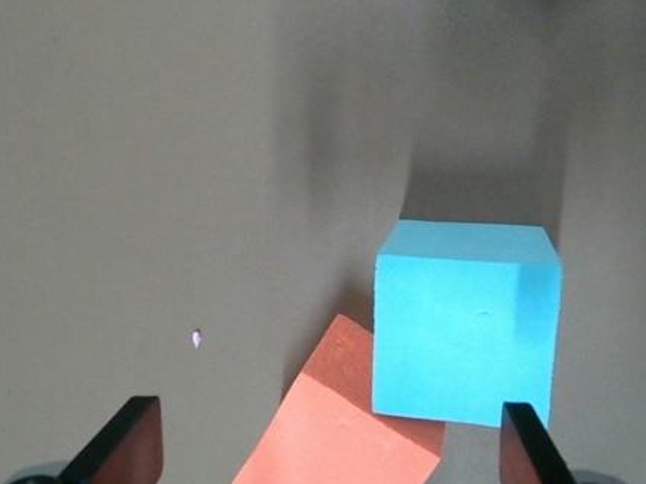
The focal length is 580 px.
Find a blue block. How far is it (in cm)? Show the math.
Pixel: (468, 304)
Edge pixels: (376, 318), (555, 328)
Apparent size = sqrt((555 - 376)**2 + (328 - 318)**2) = 179 px
True size ~ 6.0 cm
Distance from the camera = focal length * true size / apparent size = 580 * 6.0 / 179 = 19.4 cm
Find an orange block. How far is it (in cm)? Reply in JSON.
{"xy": [335, 468], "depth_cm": 21.6}
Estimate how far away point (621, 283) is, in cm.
24.0
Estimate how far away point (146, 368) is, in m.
0.293
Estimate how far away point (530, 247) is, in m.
0.207
